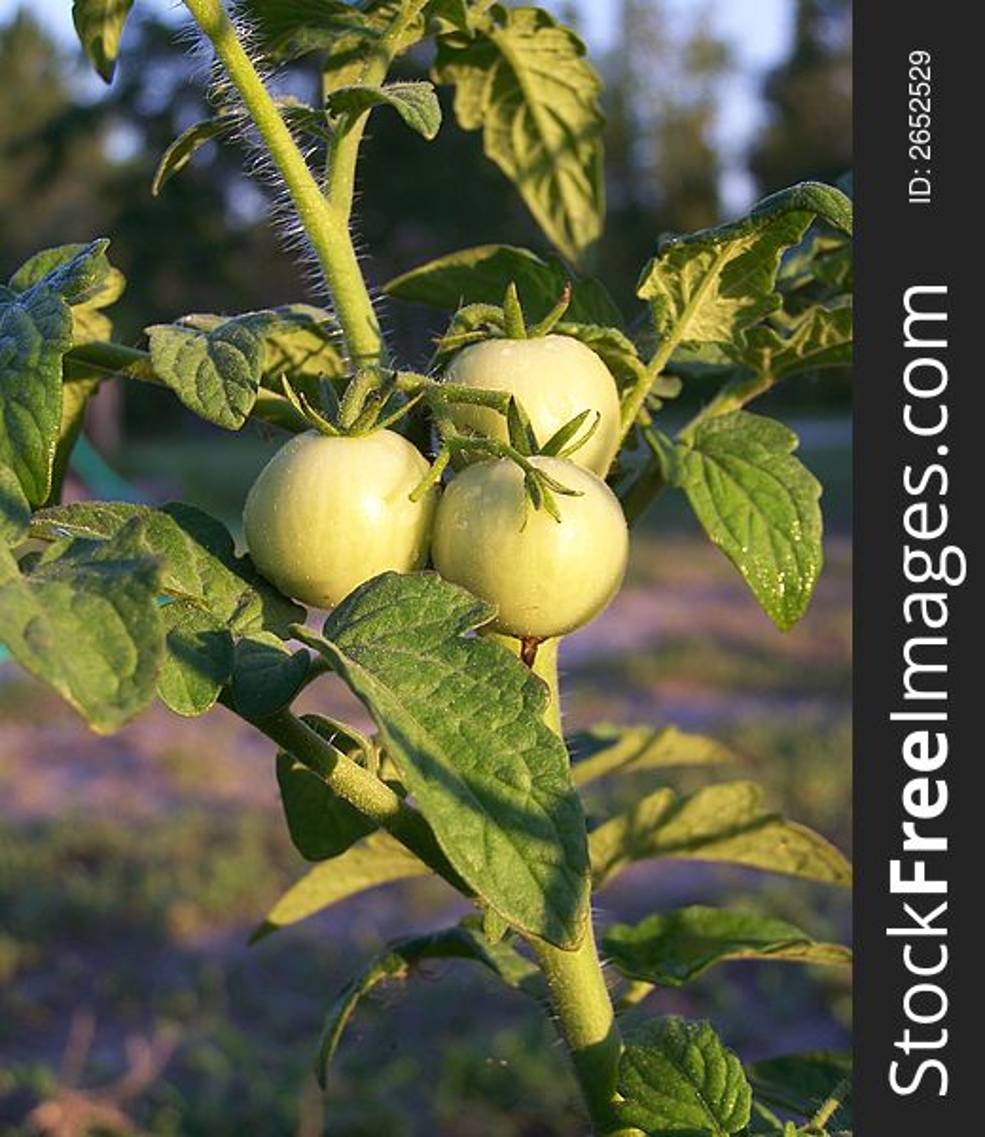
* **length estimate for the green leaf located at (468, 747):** 8.7 centimeters
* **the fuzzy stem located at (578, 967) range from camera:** 58.7 centimeters
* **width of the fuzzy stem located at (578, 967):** 1.4 centimeters
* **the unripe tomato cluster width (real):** 8.3 centimeters
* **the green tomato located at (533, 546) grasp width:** 4.5 centimeters
